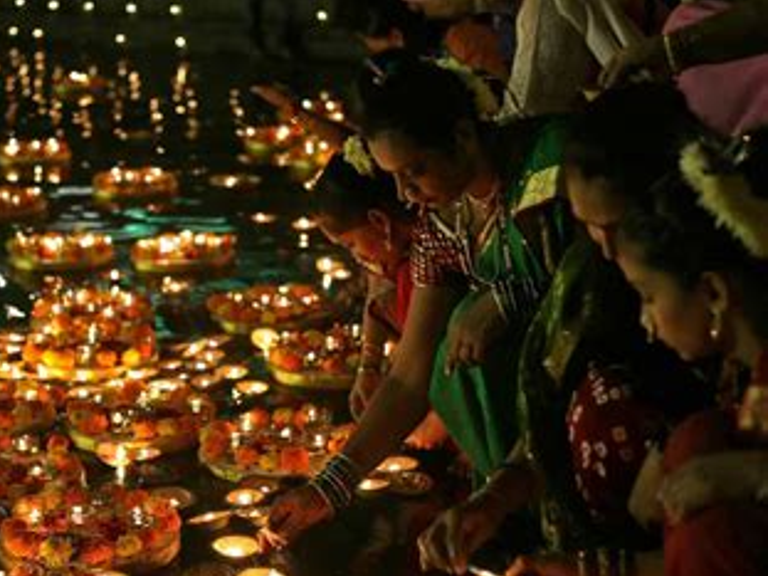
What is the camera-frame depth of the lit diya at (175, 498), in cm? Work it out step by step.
Opposite edges: (156, 487), (188, 508)
True span parallel to the image plane ≈ 11.7 cm
Span in pixels = √((188 − 156)² + (508 − 487)²) = 38 px
Focal length ≈ 1650 px
Depth = focal length × true span ÷ span in pixels = 1650 × 11.7 ÷ 38 = 508.0 cm
